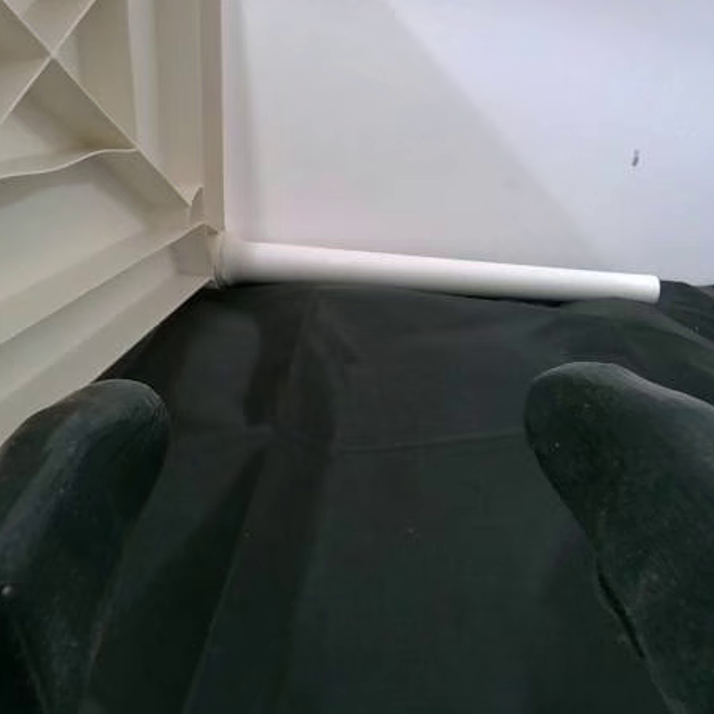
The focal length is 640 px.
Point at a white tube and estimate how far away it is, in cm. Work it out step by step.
Position in the image: (241, 261)
Edges: (218, 258), (658, 281)
Span in pixels = √((658 − 218)² + (281 − 258)²) = 441 px
Actual span ≈ 36.7 cm
Depth = focal length × actual span ÷ span in pixels = 640 × 36.7 ÷ 441 = 53.3 cm
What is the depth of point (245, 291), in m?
0.549
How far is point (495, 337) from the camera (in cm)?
42.4
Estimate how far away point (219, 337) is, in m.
0.435
